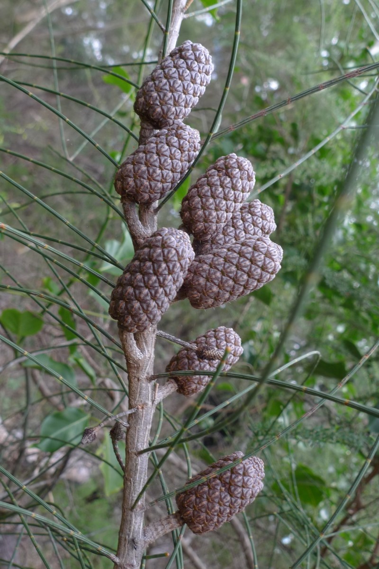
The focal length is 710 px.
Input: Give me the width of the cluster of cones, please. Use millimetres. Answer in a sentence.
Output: The real-world width of the cluster of cones is close to 38mm.
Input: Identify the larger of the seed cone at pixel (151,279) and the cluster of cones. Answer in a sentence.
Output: If the seed cone at pixel (151,279) and the cluster of cones were placed side by side, the bigger would be the cluster of cones.
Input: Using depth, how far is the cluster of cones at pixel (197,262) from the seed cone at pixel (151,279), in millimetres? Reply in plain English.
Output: Straight-line distance, the cluster of cones at pixel (197,262) to the seed cone at pixel (151,279): 19mm.
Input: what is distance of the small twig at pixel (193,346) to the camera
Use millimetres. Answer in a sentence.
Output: The distance from the camera to the small twig at pixel (193,346) is 176mm.
